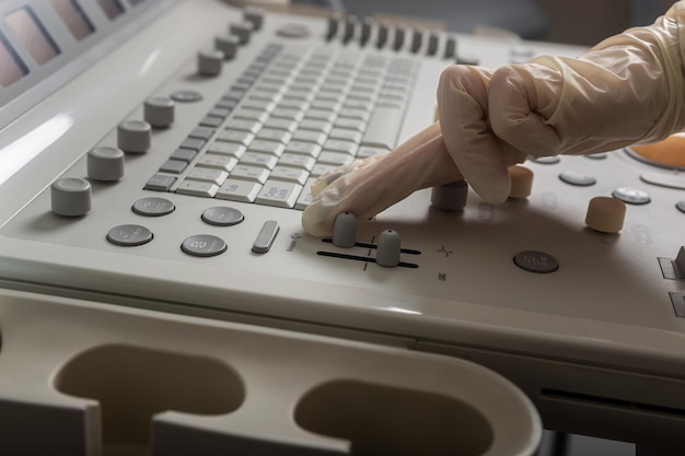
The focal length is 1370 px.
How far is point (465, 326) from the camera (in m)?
0.487
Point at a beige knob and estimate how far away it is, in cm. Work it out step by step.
Location: (605, 214)
Edges: (587, 214), (625, 214)
Size in pixels = 625 - 587 = 38 px
True size ≈ 1.6 cm
Depth = focal length · true size / size in pixels = 1370 · 1.6 / 38 = 57.7 cm
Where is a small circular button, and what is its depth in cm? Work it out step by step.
Location: (536, 261)
Edges: (513, 258), (558, 266)
Size in pixels = √((558 - 513)² + (266 - 258)²) = 46 px
True size ≈ 1.8 cm
Depth = focal length · true size / size in pixels = 1370 · 1.8 / 46 = 53.6 cm
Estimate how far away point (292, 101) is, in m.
0.690
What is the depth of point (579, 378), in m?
0.488
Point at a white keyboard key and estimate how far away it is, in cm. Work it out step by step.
Location: (279, 194)
Edges: (257, 196), (301, 190)
Size in pixels = √((301 - 257)² + (196 - 190)²) = 44 px
True size ≈ 1.8 cm
Depth = focal length · true size / size in pixels = 1370 · 1.8 / 44 = 56.0 cm
